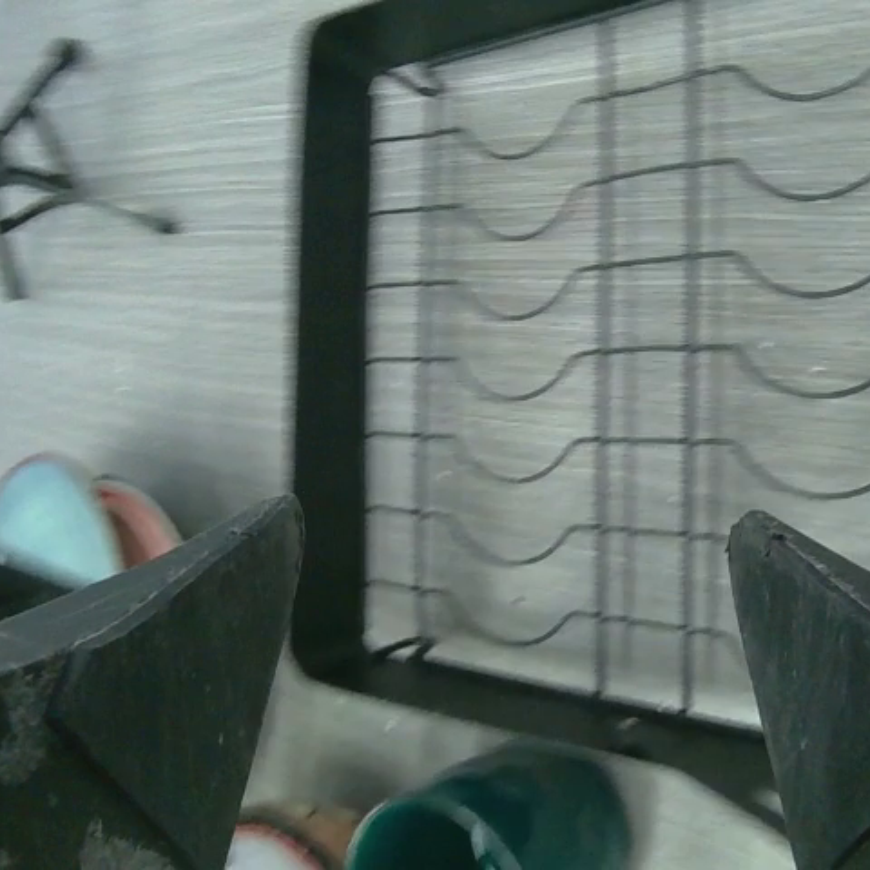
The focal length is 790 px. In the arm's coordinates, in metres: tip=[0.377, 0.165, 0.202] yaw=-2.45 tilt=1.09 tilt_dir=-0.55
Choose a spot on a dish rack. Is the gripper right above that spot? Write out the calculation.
Dish rack: pixel (823, 263)
Where the gripper would land: (761, 527)
Error right in the image ≈ 0.029 m
Error up in the image ≈ 0.097 m
Image right, in the arm's axes = (cos(yaw), sin(yaw)) = (cos(-2.45), sin(-2.45)) = (-0.770, -0.638)
Image up, in the arm's axes = (-sin(yaw), cos(yaw)) = (0.638, -0.770)
Move = error right · image right + error up · image up = 0.029 · (-0.770, -0.638) + 0.097 · (0.638, -0.770) = (0.040, -0.093) m
Target = tip + move = (0.377, 0.165) + (0.040, -0.093) = (0.417, 0.072) m
Distance to move = √(0.040² + (-0.093)²) = 0.101 m
Lined up (within 0.02 m)? 0.101 ≥ 0.02, so no
